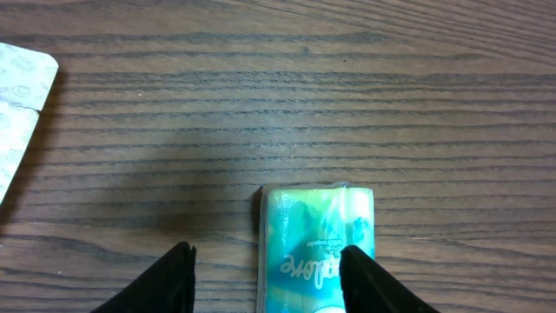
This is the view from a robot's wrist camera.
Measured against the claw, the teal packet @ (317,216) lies right.
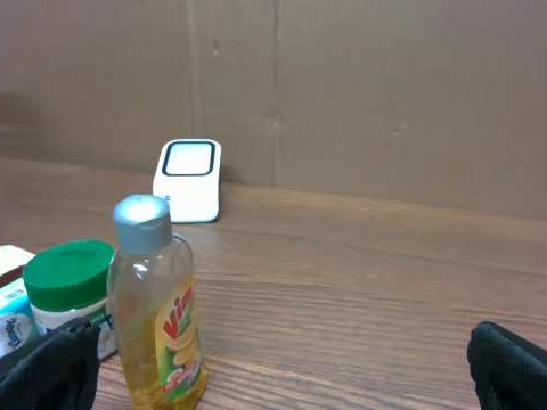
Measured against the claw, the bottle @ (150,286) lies left.
